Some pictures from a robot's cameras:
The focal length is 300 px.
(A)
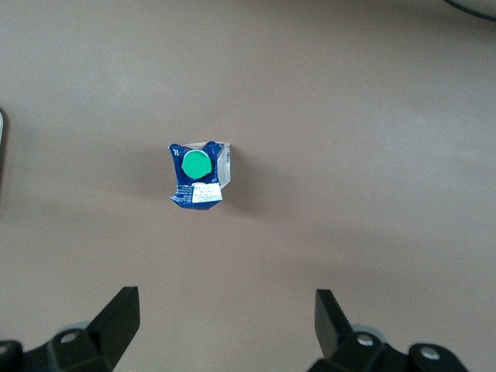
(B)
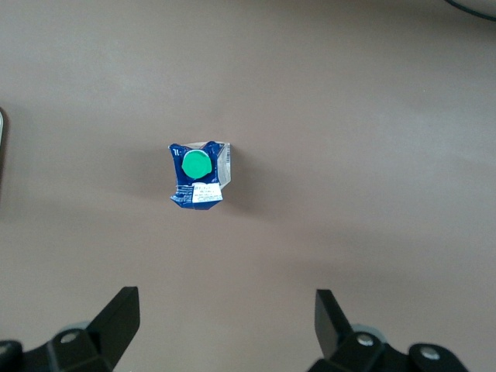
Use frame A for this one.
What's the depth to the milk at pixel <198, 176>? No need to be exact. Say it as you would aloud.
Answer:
thirty-six centimetres
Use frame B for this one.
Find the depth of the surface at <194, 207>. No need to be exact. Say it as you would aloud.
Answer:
thirty-seven centimetres
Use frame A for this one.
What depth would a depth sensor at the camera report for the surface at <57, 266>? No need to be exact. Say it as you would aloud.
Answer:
fifty-seven centimetres
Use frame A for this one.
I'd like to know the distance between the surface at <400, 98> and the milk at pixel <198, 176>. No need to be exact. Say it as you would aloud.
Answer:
forty centimetres
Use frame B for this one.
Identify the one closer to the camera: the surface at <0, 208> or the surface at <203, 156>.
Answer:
the surface at <203, 156>
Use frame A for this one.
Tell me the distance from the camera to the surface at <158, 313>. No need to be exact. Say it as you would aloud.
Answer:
fifty-eight centimetres
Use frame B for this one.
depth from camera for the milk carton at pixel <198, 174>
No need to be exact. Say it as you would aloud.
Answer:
thirty-six centimetres
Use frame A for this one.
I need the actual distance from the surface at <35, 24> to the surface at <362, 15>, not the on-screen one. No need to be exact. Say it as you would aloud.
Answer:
fifty-six centimetres
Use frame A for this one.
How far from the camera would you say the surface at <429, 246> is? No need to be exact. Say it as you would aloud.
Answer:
fifty-seven centimetres
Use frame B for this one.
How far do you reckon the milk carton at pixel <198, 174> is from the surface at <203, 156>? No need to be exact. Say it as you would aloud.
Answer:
two centimetres
